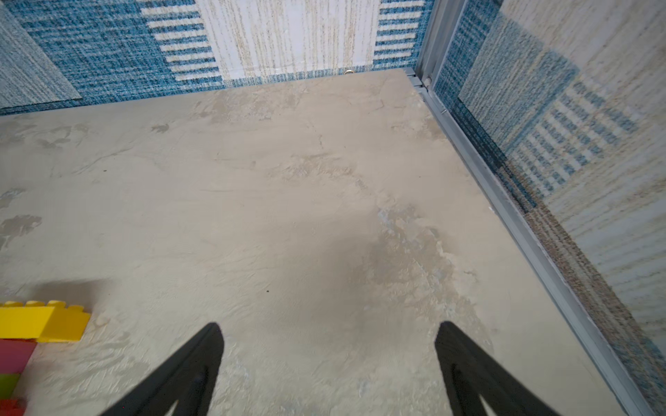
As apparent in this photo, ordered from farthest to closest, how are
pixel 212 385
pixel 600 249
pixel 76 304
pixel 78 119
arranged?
pixel 78 119 → pixel 600 249 → pixel 76 304 → pixel 212 385

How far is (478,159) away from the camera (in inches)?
12.82

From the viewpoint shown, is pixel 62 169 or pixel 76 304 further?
pixel 62 169

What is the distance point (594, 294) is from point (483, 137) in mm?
207

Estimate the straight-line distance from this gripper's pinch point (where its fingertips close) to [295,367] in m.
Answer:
0.112

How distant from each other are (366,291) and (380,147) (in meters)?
0.178

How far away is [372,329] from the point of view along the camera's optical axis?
19.5 cm

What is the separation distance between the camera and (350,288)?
0.698 feet

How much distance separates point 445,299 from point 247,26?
1.298 feet

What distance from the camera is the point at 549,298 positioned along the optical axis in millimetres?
210

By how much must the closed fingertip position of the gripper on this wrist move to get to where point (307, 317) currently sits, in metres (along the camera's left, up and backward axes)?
(0.019, -0.038, -0.105)

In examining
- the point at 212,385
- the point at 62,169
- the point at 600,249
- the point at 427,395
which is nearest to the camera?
the point at 212,385

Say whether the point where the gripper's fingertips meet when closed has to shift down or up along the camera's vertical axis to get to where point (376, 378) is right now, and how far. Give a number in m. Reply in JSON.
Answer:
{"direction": "down", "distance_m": 0.073}

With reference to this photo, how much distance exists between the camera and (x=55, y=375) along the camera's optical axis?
0.578ft

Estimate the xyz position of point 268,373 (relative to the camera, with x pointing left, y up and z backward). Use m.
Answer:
(0.046, -0.120, -0.179)

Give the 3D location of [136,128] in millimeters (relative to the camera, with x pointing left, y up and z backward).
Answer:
(260, 98, -315)

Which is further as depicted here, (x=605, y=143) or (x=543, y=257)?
(x=543, y=257)

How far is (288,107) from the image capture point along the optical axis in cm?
35.5

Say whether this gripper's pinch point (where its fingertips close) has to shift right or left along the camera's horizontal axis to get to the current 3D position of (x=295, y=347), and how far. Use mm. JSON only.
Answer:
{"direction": "left", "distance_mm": 28}

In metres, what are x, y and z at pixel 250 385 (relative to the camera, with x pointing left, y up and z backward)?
(0.059, -0.126, -0.175)

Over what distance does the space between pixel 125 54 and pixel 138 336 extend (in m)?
0.349

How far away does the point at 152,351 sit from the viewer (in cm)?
18.4

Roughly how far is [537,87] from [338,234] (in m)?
0.265

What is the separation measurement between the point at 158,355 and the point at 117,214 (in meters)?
0.153

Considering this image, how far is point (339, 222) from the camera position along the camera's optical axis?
24.9 cm

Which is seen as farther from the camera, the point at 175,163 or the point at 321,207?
the point at 175,163

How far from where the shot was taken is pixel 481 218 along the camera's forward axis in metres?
0.249
